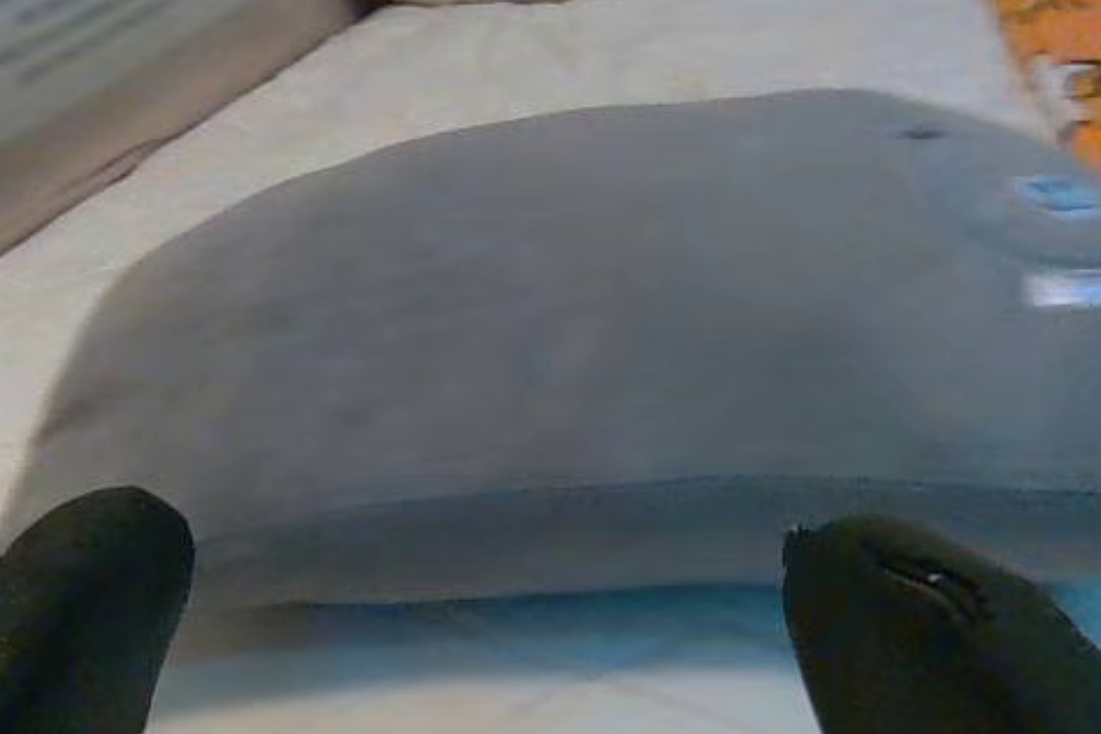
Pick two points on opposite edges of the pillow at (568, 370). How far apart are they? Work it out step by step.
Physical size ≈ 16.7 cm
Edge pixels: (559, 114), (576, 588)
Size in the image = √((576 - 559)² + (588 - 114)²) = 474 px
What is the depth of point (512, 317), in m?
0.281
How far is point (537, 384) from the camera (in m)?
0.273
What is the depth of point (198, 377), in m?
0.302
